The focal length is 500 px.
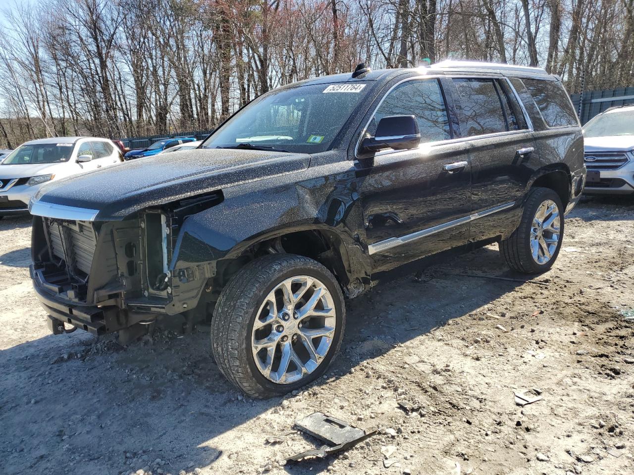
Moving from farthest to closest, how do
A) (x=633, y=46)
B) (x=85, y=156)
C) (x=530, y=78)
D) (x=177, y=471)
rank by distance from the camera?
(x=633, y=46)
(x=85, y=156)
(x=530, y=78)
(x=177, y=471)

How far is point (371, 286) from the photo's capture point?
139 inches

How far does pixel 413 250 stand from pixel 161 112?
31147 mm

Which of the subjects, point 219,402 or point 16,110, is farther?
point 16,110

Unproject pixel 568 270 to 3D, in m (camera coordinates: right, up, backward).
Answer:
(2.66, -0.35, -5.26)

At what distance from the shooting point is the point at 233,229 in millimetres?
2688

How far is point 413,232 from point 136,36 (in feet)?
105

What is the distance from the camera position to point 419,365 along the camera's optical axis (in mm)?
3357

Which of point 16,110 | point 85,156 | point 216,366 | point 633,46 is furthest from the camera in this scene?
point 16,110

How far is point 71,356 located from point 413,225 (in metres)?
2.72

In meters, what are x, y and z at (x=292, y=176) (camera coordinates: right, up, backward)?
(-0.15, 0.37, -3.00)

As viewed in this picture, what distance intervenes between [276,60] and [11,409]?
66.9 feet

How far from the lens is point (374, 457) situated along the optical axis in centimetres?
246

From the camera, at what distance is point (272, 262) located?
2.91 meters

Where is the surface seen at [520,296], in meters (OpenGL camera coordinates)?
(1.87, -0.54, -4.58)

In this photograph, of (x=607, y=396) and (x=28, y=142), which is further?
(x=28, y=142)

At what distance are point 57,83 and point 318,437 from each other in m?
35.3

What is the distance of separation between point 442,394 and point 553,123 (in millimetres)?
3284

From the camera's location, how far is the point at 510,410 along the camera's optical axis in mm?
2807

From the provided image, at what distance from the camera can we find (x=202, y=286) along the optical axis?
8.93 ft

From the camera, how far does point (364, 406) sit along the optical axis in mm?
2900

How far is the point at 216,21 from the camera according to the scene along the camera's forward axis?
2319cm

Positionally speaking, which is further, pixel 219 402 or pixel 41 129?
pixel 41 129
